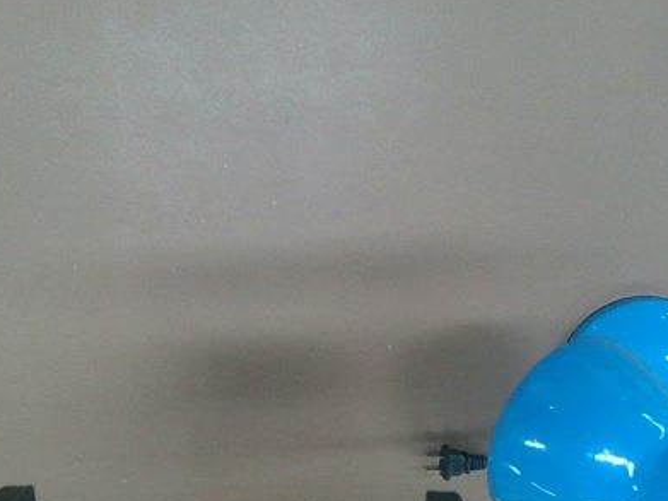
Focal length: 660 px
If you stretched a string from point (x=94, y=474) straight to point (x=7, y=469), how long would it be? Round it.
8 cm

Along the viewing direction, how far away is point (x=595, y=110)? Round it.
55 cm

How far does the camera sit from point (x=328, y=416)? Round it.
57 cm

